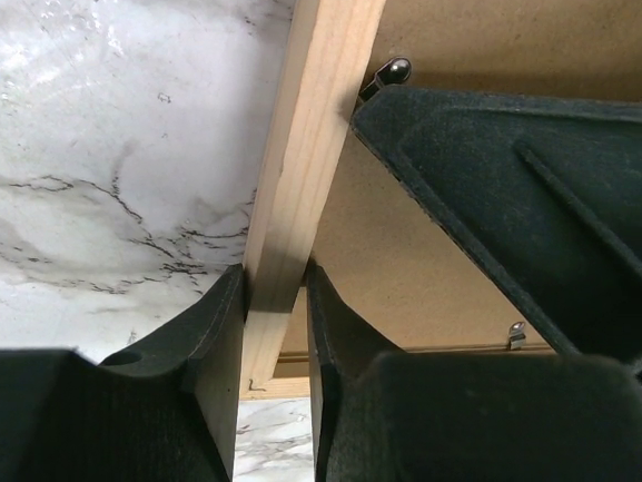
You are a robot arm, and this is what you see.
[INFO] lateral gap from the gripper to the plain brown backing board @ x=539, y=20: 71 millimetres to the right
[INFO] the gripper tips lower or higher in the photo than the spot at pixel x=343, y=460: higher
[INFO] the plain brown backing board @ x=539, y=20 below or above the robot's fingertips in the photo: above
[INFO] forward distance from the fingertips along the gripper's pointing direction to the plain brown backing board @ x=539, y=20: 33 millimetres
